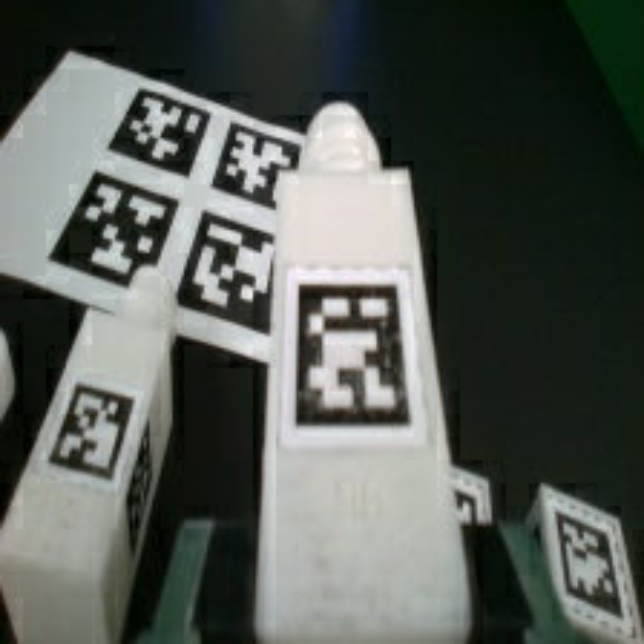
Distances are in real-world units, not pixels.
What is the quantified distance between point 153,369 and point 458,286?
179 millimetres

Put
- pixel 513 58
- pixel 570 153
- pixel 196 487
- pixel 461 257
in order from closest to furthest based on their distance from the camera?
pixel 196 487, pixel 461 257, pixel 570 153, pixel 513 58

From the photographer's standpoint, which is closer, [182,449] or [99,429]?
[99,429]

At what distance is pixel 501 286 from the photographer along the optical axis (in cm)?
28.1

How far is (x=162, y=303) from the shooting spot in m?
0.19

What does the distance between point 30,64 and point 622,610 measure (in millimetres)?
358

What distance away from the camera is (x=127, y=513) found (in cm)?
14.8

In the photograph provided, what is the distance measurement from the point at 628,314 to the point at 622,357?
31 mm

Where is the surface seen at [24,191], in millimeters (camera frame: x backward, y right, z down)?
(-240, -159, -37)

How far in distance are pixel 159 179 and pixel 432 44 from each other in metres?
0.28

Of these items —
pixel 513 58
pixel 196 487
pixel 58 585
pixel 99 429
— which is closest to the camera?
pixel 58 585

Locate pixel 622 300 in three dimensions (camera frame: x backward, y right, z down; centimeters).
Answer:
(-29.8, 19.4, -0.6)

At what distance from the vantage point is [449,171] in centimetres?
33.4

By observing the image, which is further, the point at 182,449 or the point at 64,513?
the point at 182,449

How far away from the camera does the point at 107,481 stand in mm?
142

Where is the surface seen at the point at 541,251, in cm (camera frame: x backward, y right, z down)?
(-30.7, 14.5, -2.5)

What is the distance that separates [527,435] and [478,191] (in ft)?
0.43

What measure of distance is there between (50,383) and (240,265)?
3.66 inches

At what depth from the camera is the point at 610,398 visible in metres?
0.25

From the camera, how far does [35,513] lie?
0.435 feet

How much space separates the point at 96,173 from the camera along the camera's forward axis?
0.26 metres

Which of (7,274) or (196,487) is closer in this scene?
(196,487)

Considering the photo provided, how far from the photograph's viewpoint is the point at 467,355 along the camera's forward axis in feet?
0.81
